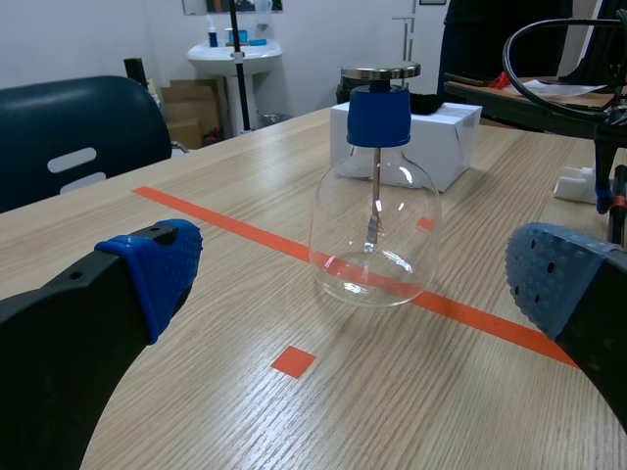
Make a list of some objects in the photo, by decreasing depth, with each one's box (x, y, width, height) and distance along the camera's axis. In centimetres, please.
- cardboard box: [170, 79, 51, 37], 246.5 cm
- cardboard box: [162, 85, 59, 49], 235.3 cm
- blue soap bottle: [206, 15, 12, 33], 230.3 cm
- cardboard box: [167, 118, 36, 32], 226.3 cm
- white sink: [187, 40, 95, 36], 213.2 cm
- white plastic part: [230, 51, 15, 14], 122.4 cm
- dark blue chair: [0, 76, 171, 136], 81.8 cm
- white box: [330, 103, 152, 89], 41.6 cm
- white plastic part: [554, 167, 43, 38], 41.4 cm
- orange tape strip: [134, 187, 442, 180], 25.6 cm
- orange square sticker: [416, 217, 19, 14], 24.2 cm
- clear glass bottle: [310, 146, 131, 160], 23.5 cm
- orange square sticker: [271, 346, 44, 33], 23.1 cm

